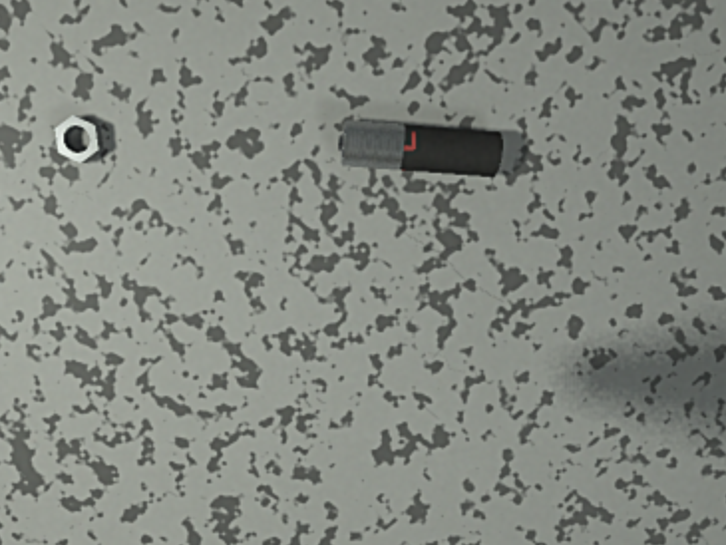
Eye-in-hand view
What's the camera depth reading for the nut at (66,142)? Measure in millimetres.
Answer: 228 mm
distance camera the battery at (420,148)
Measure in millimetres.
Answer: 226 mm
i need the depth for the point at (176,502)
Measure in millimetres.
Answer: 253 mm
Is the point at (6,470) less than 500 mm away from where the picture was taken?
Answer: Yes
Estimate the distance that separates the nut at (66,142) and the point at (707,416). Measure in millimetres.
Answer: 243 mm
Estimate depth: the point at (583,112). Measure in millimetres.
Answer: 243 mm
